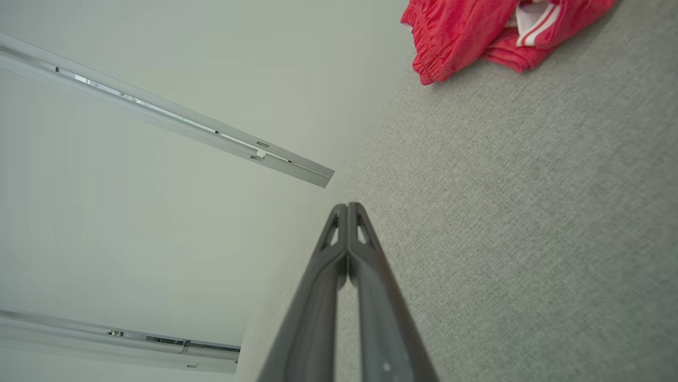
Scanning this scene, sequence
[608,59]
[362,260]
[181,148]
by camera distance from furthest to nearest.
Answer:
[181,148] → [608,59] → [362,260]

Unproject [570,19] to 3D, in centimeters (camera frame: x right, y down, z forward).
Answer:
(13.3, -9.7, 14.0)

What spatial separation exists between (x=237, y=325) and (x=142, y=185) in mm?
771

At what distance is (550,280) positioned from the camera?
0.128 meters

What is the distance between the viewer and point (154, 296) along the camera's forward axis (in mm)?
1022

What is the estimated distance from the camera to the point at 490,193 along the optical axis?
0.173 m

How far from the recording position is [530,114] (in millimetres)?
166

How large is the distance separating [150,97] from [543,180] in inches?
32.92

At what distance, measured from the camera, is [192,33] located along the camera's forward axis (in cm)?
61.4

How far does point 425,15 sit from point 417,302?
25.1 centimetres

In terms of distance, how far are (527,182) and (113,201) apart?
3.403 feet

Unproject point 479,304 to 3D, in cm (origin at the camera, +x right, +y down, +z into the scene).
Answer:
(8.6, 6.8, 15.5)

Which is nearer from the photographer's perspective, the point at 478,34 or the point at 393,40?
the point at 478,34

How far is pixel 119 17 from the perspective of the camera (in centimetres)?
57.7

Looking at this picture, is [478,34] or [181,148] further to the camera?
[181,148]

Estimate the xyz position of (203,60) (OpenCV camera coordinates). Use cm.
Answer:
(-33.5, -32.5, 64.6)

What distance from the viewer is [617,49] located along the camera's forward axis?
133 millimetres

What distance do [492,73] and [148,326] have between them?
1.471 m

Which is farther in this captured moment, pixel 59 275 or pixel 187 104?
pixel 59 275

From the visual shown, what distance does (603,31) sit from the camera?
14.2 cm

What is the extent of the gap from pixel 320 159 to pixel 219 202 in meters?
0.363

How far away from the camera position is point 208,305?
1097mm

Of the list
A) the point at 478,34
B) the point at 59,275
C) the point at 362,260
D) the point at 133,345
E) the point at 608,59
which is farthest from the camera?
the point at 133,345
